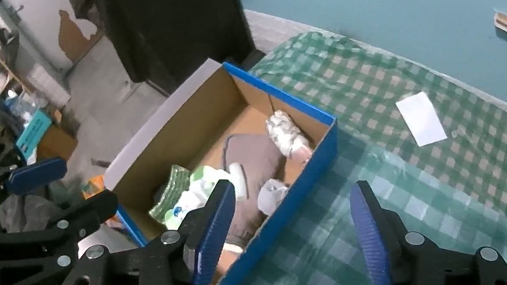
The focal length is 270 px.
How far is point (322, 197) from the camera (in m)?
0.41
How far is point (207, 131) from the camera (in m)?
0.49
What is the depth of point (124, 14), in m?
0.73
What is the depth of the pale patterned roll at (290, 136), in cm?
42.8
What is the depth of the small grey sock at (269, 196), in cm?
40.1
